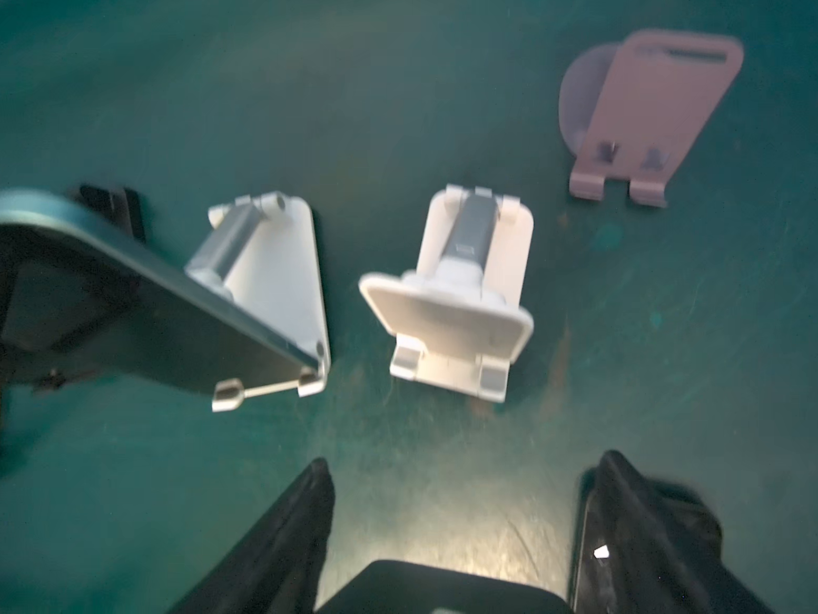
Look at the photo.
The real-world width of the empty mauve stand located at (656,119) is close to 8.5 centimetres.
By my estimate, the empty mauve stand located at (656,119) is 18.6 centimetres from the camera.
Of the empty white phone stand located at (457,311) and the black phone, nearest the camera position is the empty white phone stand.
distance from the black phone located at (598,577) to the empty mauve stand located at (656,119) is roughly 23.3 centimetres
